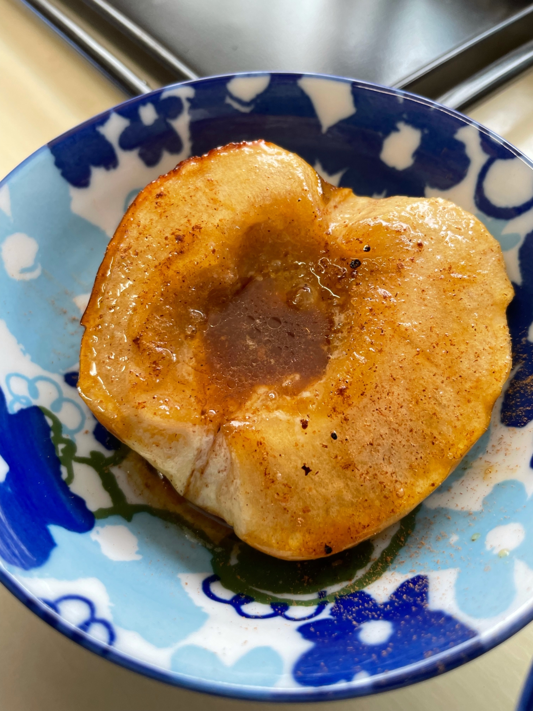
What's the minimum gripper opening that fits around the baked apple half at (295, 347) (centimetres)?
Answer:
7.8 centimetres
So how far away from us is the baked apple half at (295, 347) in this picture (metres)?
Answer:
0.134 metres
